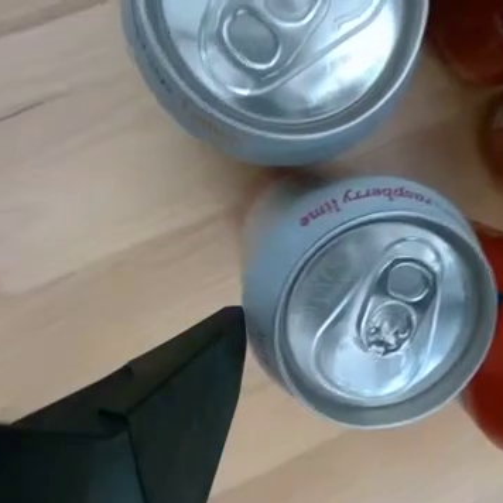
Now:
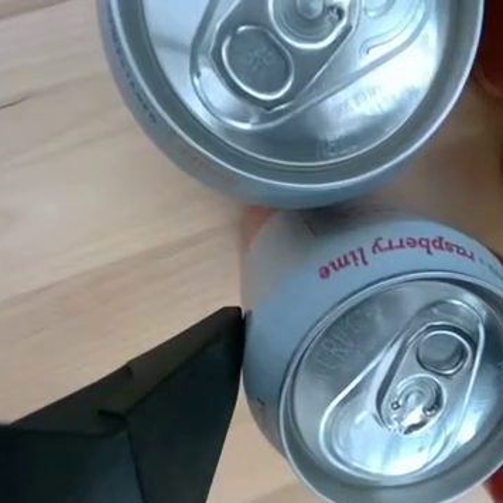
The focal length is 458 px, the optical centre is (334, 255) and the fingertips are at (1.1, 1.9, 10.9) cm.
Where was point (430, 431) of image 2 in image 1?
[404, 352]
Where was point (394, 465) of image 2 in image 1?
[378, 386]
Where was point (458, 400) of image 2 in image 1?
[427, 324]
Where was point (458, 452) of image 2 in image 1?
[432, 373]
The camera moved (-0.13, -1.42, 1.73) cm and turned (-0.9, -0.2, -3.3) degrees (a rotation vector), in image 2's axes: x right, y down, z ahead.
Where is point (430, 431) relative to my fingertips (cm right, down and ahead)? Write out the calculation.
Same point in image 1: (404, 352)
Lens distortion: small
Corrected for the turn = (404, 352) rotated by (0.9, 0.2, 3.3) degrees = (400, 348)
Disparity in y = 348 − 431 = -83 px
Pixels from centre = 348 − 255 = 93 px
Depth = (focal length × move down − pixels from centre × move ahead) ÷ disparity = (458 × (-1.42) − 93 × 1.73) ÷ (-83) = (-650.36 − 160.89) ÷ (-83) = -811.25 ÷ (-83) = 9.8 cm
Right of the camera = (x − centre x) × depth ÷ focal length = (430 − 334) × 9.8 ÷ 458 = 2.1 cm
Down from the camera = (y − centre y) × depth ÷ focal length = (431 − 255) × 9.8 ÷ 458 = 3.8 cm
Offset = (right, down, depth) − fingertips = (2.1, 3.8, 9.8) − (1.1, 1.9, 10.9) = (1.0, 1.9, -1.1) cm
Is that point where the fingertips would close? maybe
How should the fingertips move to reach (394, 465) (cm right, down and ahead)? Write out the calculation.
Same point in image 1: (378, 386)
Lens distortion: small
Corrected for the turn = (378, 386) rotated by (0.9, 0.2, 3.3) degrees = (372, 381)
Disparity in y = 381 − 465 = -84 px
Pixels from centre = 381 − 255 = 126 px
Depth = (focal length × move down − pixels from centre × move ahead) ÷ disparity = (458 × (-1.42) − 126 × 1.73) ÷ (-84) = (-650.36 − 217.98) ÷ (-84) = -868.34 ÷ (-84) = 10.3 cm
Right of the camera = (x − centre x) × depth ÷ focal length = (394 − 334) × 10.3 ÷ 458 = 1.3 cm
Down from the camera = (y − centre y) × depth ÷ focal length = (465 − 255) × 10.3 ÷ 458 = 4.7 cm
Offset = (right, down, depth) − fingertips = (1.3, 4.7, 10.3) − (1.1, 1.9, 10.9) = (0.2, 2.8, -0.6) cm
Is that point where the fingertips would close? no
